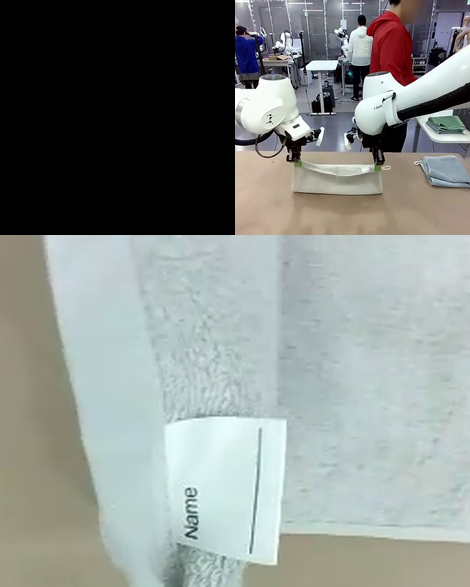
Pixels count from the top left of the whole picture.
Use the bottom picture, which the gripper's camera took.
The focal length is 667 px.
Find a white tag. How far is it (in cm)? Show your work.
Position in the image: (228, 491)
Edge pixels: (167, 491), (284, 491)
Apparent size = 284 − 167 = 117 px
True size ≈ 2.7 cm
Depth = focal length × true size / apparent size = 667 × 2.7 / 117 = 15.4 cm
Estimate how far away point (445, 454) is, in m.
0.255
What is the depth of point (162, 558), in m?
0.155
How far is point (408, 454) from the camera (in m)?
0.254
